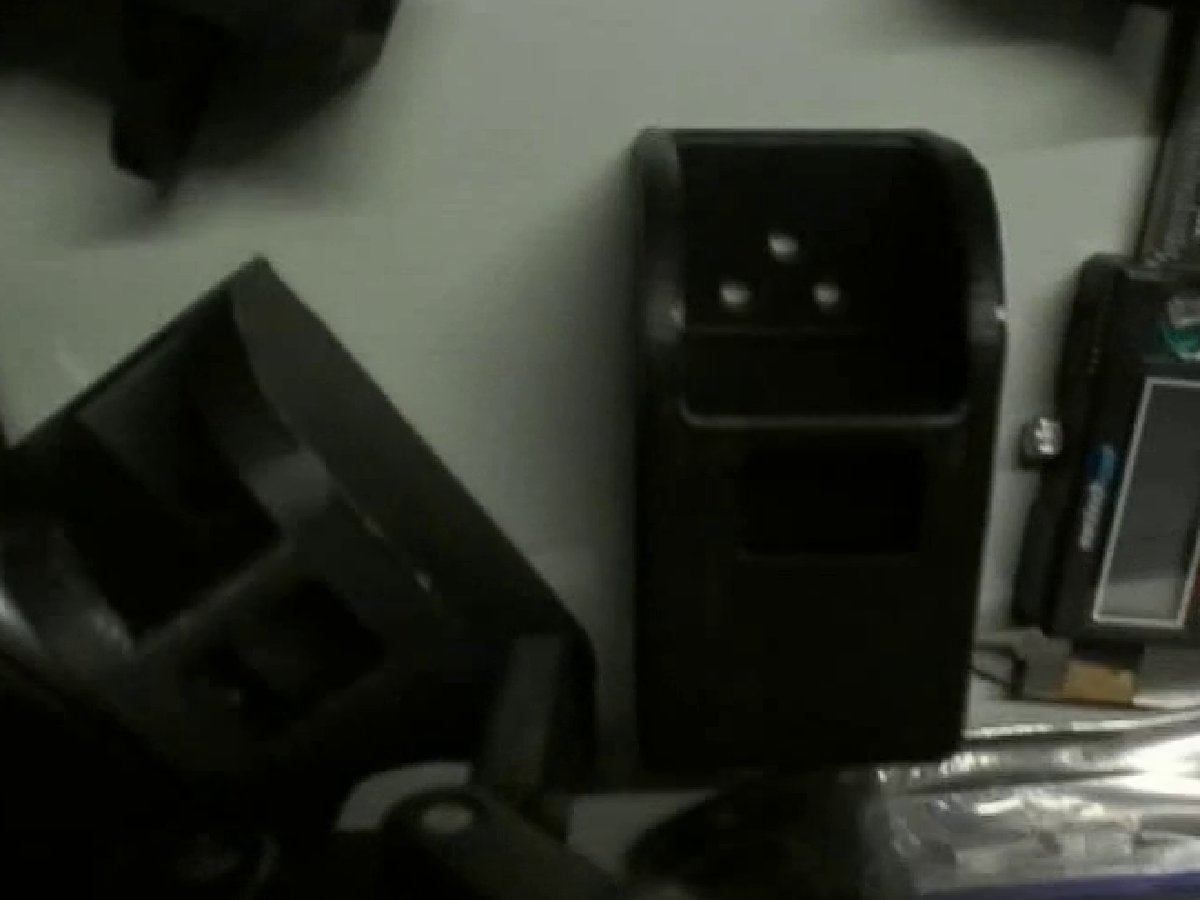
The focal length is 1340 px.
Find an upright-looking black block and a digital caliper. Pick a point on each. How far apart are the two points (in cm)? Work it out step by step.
Upright-looking black block: pixel (813, 569), depth ≈ 17.1 cm
Digital caliper: pixel (1169, 476), depth ≈ 20.5 cm
Difference across the image ≈ 5.9 cm
Depth difference = 20.5 - 17.1 = 3.4 cm
Distance = √(difference across the image² + depth difference²) = √(5.9² + 3.4²) = 6.8 cm
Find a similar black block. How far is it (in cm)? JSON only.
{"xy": [294, 511], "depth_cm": 16.7}
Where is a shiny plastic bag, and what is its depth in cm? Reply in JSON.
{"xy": [1115, 824], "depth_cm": 21.5}
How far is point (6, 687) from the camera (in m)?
0.176
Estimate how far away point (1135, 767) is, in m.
0.222
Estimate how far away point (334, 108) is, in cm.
19.2
